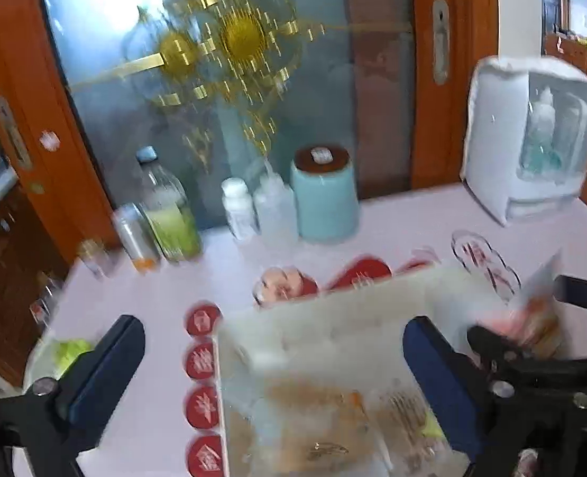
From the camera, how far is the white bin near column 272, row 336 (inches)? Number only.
14.5
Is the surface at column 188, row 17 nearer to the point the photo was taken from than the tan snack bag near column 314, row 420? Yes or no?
No
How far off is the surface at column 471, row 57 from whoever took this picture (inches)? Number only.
18.3
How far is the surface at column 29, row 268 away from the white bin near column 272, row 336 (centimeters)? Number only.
139.9
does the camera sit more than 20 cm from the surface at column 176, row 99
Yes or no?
Yes
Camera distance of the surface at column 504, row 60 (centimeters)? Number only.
37.0
